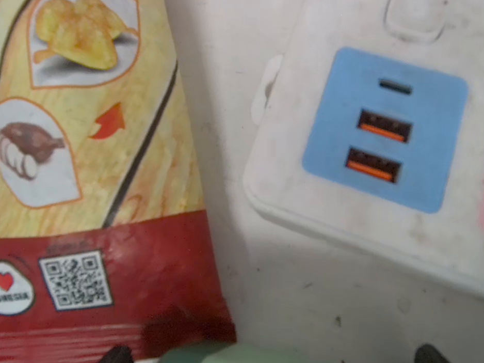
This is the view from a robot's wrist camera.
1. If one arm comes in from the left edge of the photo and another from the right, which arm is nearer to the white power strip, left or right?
right
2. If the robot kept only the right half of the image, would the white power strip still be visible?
yes
